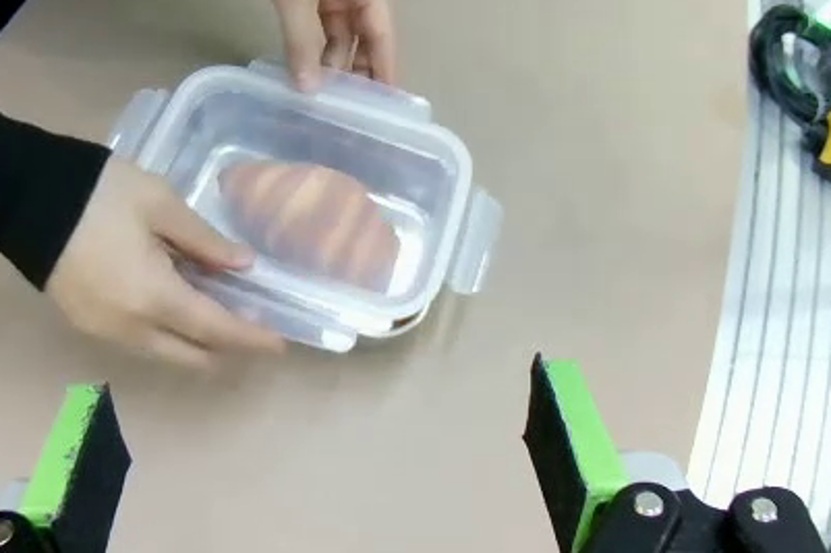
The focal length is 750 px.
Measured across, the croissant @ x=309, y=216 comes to 2.5 inches.
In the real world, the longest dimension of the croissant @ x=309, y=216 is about 4.4 inches.
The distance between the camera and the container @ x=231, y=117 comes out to 19.1 inches.
